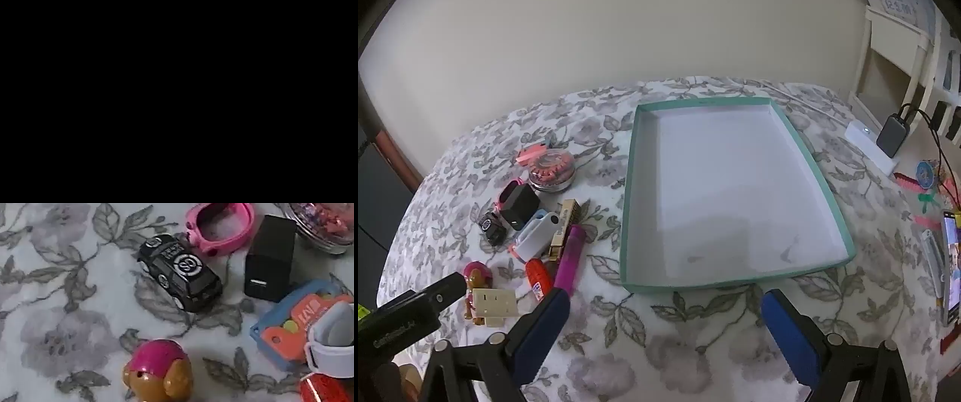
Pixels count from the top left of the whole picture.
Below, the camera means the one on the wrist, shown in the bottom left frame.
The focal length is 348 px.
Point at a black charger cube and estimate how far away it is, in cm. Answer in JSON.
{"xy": [271, 258], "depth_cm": 22.1}
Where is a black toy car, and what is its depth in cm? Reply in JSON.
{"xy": [181, 272], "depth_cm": 23.2}
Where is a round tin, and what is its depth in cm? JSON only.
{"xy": [322, 212], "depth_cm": 24.9}
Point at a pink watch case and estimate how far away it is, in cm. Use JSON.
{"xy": [220, 221], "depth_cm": 29.2}
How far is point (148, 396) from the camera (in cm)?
19.2
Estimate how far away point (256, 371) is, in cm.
23.0
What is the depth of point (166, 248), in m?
0.242
